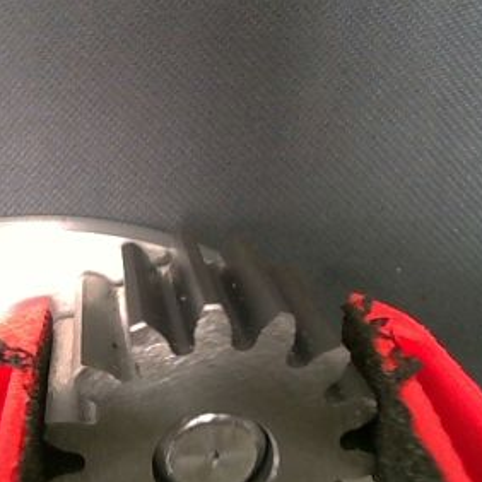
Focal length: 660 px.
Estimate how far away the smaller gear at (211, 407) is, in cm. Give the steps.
Real size ≈ 3.9 cm
Opposite edges: (50, 407), (375, 407)
Size in the image = 375 − 50 = 325 px
Depth = focal length × real size / size in the image = 660 × 3.9 / 325 = 7.9 cm
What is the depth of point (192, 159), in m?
0.11
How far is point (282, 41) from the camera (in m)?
0.11
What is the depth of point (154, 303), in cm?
8.3
